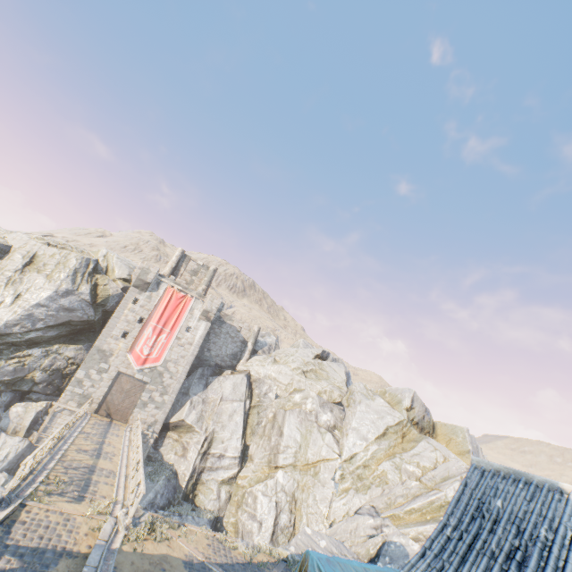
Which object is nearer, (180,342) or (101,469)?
(101,469)

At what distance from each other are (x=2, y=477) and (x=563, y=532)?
105 feet

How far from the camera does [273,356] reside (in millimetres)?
36906

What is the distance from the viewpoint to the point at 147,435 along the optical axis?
27312 millimetres

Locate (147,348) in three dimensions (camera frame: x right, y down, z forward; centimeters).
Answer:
(-1393, 623, 2867)

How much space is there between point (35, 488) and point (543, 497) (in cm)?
1612

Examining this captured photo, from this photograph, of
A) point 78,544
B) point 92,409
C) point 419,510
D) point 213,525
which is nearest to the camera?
point 78,544

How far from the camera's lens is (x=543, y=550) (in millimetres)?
4473

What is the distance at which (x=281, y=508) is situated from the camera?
73.9ft

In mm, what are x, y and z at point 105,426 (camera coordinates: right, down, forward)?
(-14663, 11405, 23172)

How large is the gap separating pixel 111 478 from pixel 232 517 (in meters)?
14.2

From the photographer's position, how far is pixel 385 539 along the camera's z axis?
54.5ft

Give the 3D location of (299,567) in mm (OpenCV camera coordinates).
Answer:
(351, 7140, 7242)

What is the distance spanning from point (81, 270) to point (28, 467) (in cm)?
2240

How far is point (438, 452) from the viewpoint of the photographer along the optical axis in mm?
23953

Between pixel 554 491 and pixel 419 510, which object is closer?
pixel 554 491

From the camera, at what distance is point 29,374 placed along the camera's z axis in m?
25.1

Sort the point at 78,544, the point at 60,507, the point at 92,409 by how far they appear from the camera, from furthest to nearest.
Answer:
the point at 92,409, the point at 60,507, the point at 78,544

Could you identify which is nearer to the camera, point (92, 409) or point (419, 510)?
point (419, 510)

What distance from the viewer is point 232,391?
1254 inches

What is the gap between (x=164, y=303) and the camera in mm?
30281

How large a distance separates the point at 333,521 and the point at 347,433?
6.67 meters

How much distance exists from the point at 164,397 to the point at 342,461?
707 inches
